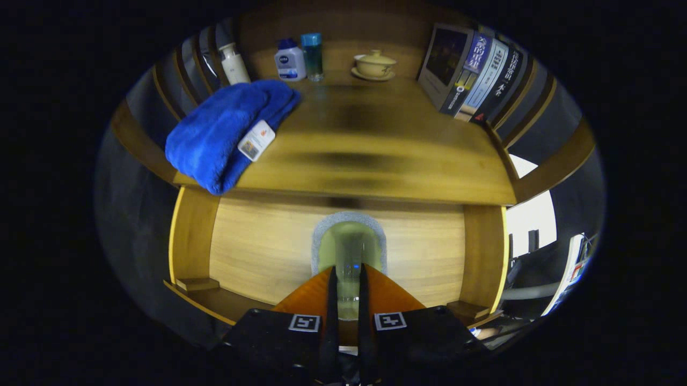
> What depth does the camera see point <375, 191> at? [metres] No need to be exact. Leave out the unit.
0.18
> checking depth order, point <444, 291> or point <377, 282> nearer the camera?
point <377, 282>
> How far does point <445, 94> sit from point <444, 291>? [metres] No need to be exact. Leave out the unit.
0.40
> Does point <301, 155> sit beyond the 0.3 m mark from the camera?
No.
